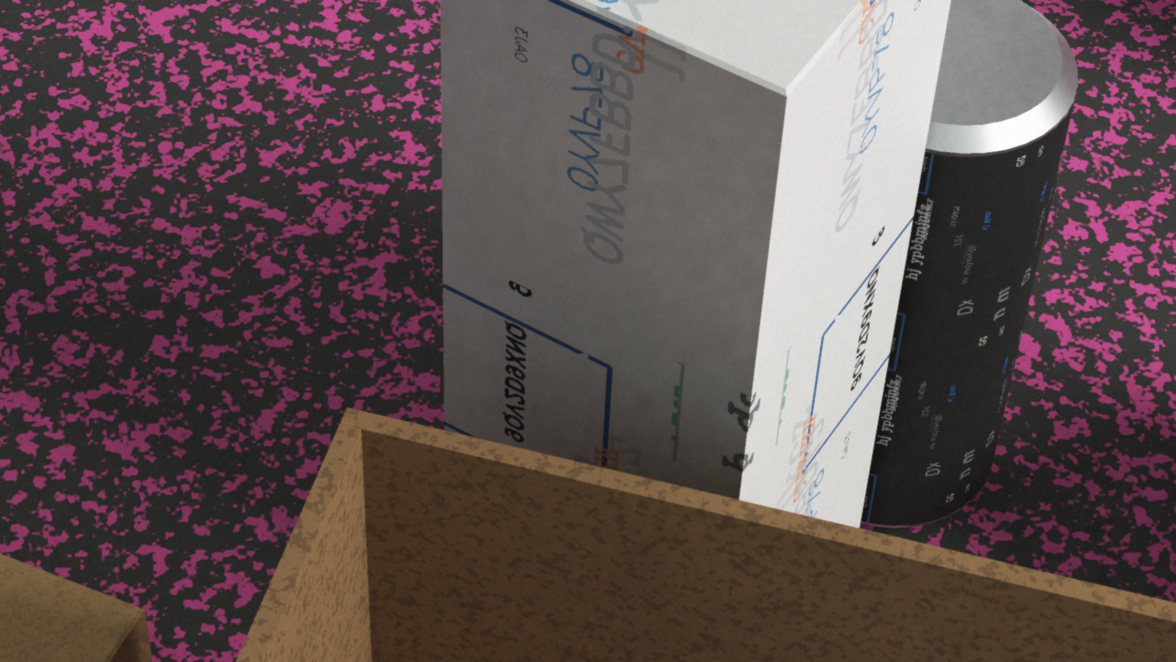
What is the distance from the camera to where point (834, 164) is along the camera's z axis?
1.683 ft

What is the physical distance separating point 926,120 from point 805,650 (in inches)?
4.26

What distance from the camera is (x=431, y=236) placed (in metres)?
0.729

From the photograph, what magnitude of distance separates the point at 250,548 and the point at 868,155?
0.204 meters

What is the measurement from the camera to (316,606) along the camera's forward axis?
0.526 meters

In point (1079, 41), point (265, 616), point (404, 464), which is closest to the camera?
point (265, 616)

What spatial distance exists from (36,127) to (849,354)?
27.1 centimetres

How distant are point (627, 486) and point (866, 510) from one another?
15.1cm

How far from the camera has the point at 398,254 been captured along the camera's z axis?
0.724 meters

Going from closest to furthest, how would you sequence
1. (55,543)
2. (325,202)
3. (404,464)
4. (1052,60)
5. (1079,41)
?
1. (404,464)
2. (1052,60)
3. (55,543)
4. (325,202)
5. (1079,41)

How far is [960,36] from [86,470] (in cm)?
23.8

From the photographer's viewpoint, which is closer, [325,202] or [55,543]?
[55,543]

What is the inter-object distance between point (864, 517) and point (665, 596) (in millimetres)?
131

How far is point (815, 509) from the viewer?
0.613 metres

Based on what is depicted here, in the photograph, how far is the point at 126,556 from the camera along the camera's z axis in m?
0.657

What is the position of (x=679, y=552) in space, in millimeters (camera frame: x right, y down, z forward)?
(18, 42, 531)

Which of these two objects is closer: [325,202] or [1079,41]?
[325,202]

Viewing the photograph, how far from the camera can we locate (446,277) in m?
0.560

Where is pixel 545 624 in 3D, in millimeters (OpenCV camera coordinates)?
(-9, 59, 561)

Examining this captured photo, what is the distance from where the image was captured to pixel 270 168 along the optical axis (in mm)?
743

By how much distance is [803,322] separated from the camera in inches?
21.27

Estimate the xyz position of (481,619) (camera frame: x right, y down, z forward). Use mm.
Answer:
(-22, 59, 565)
